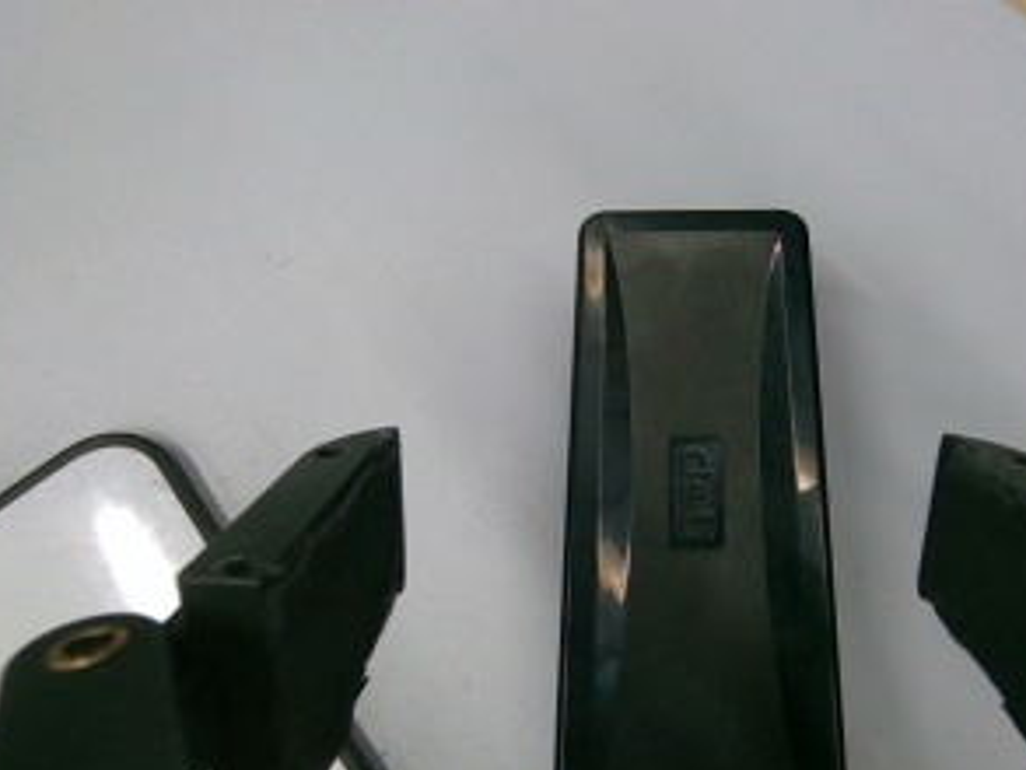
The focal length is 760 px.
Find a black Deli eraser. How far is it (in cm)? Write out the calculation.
Location: (698, 691)
Endpoints: (569, 525), (824, 525)
Size in pixels = 824 − 569 = 255 px
True size ≈ 4.6 cm
Depth = focal length × true size / size in pixels = 760 × 4.6 / 255 = 13.7 cm
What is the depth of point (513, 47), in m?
0.217
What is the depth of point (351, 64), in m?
0.220
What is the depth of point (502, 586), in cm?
16.6
